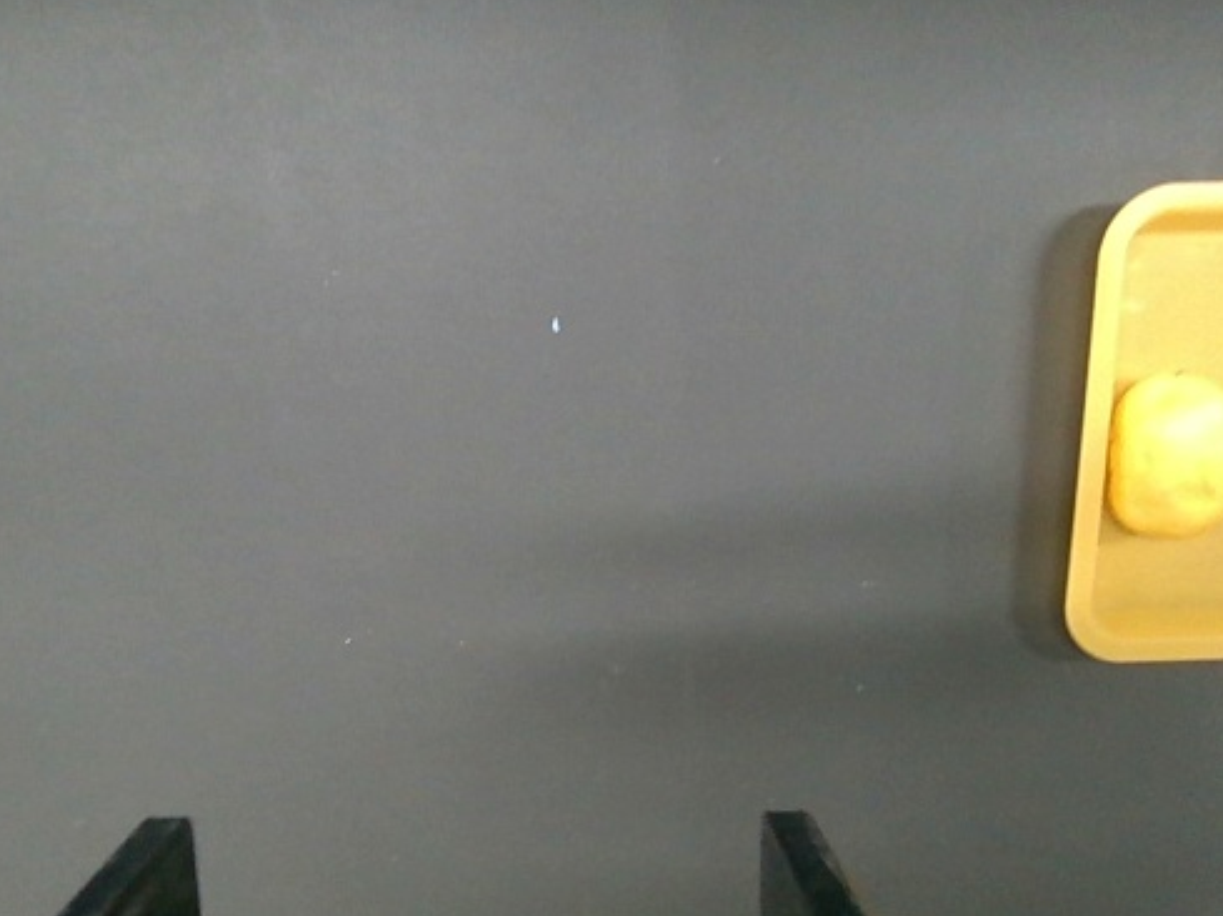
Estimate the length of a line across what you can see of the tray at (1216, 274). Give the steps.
Actual size ≈ 26.5 cm
Edge pixels: (1200, 183), (1200, 656)
Apparent size = 656 - 183 = 473 px
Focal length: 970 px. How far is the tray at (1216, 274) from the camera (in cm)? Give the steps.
Depth = focal length * actual size / apparent size = 970 * 26.5 / 473 = 54.3 cm
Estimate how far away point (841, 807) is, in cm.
60.2
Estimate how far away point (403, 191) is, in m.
0.518
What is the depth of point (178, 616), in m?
0.567
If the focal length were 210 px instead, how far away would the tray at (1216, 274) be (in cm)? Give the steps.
Depth = focal length * actual size / apparent size = 210 * 26.5 / 473 = 11.8 cm
